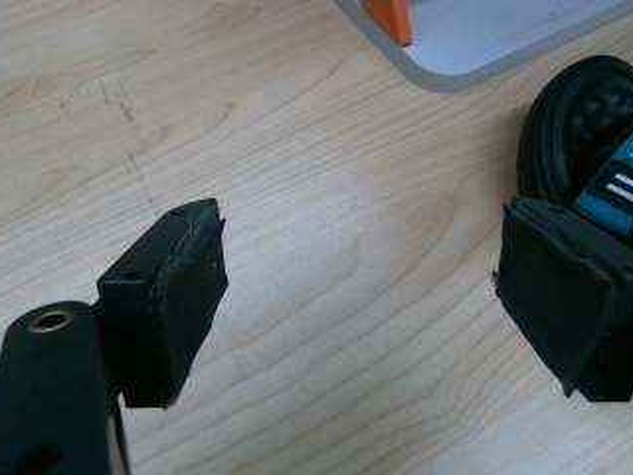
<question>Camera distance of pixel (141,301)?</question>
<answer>7.3 cm</answer>
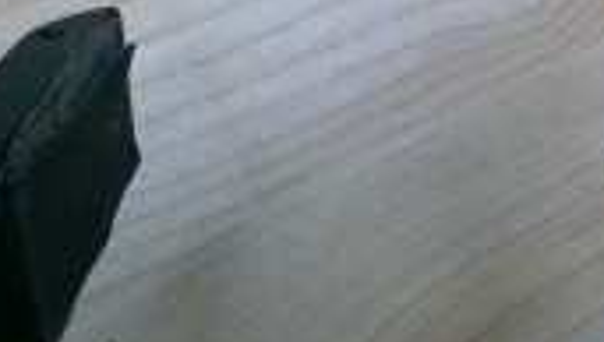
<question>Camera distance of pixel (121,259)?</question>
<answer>12.0 cm</answer>
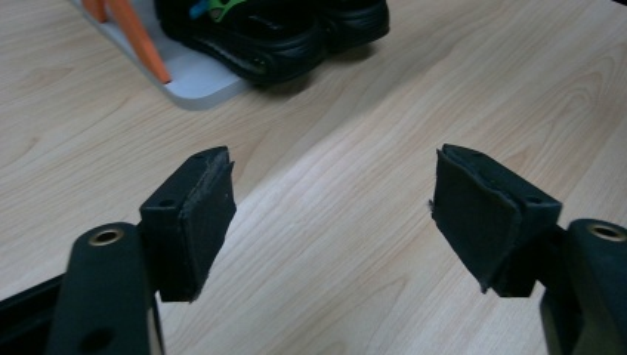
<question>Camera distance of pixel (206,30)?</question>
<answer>24.7 cm</answer>
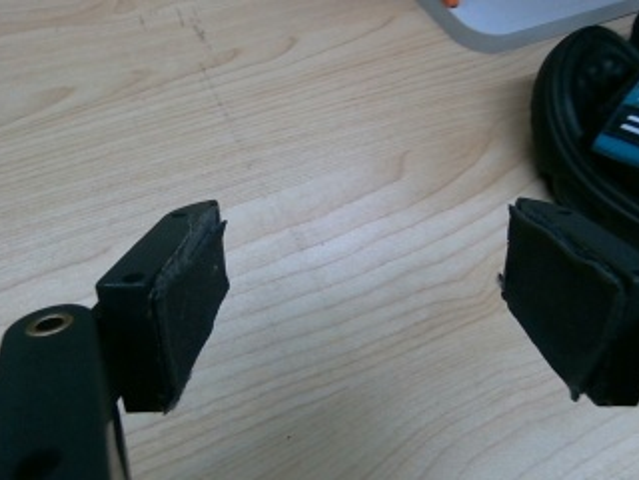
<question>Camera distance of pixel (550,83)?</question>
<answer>19.1 cm</answer>
